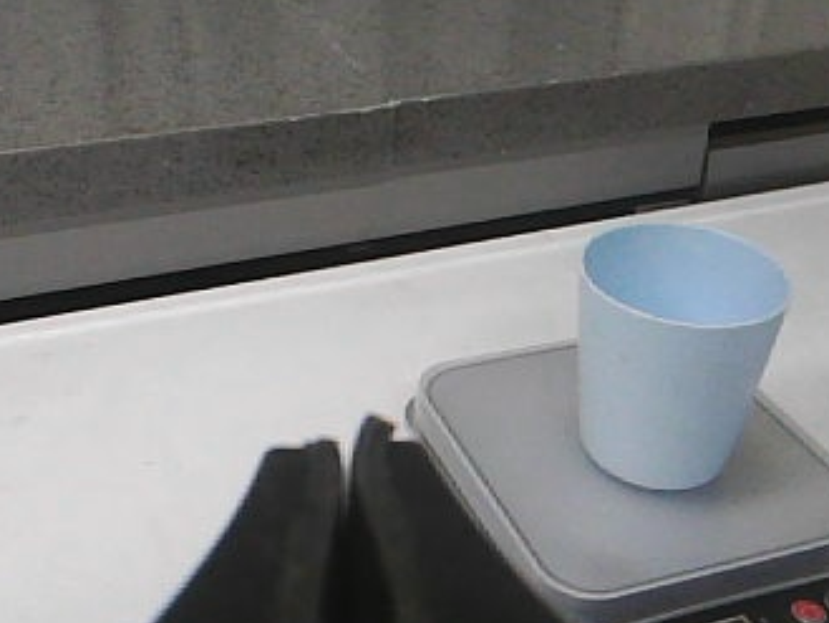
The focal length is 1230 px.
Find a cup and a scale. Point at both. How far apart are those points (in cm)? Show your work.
Cup: pixel (674, 432), depth ≈ 45.2 cm
Scale: pixel (747, 599), depth ≈ 44.7 cm
Difference in the image plane ≈ 6.3 cm
Depth difference = 45.2 - 44.7 = 0.5 cm
Distance = √(difference in the image plane² + depth difference²) = √(6.3² + 0.5²) = 6.3 cm
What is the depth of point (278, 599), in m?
0.088
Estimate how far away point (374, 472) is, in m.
0.113
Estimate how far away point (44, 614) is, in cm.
46.3
